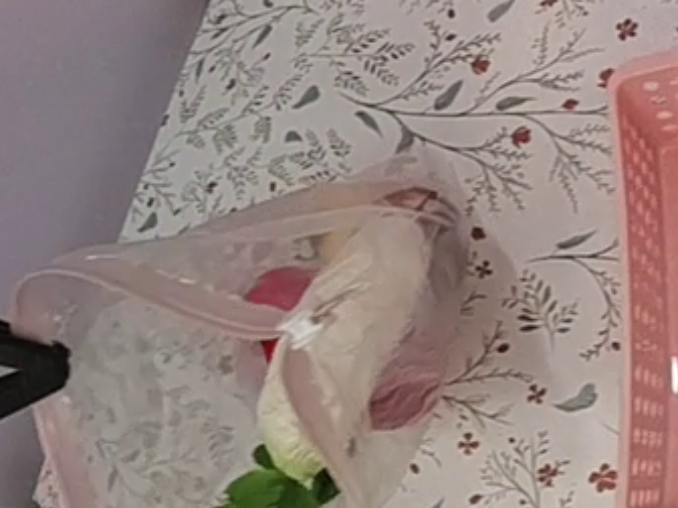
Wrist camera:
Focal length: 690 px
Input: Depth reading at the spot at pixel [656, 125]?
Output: Roughly 37.2 cm.
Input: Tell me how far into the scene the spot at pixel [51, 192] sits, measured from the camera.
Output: Roughly 72.2 cm.
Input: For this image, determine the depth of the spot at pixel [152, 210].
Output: Roughly 71.2 cm.
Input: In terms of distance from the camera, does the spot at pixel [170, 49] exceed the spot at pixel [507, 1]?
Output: Yes.
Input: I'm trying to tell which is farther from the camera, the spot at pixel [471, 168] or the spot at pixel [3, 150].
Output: The spot at pixel [3, 150].
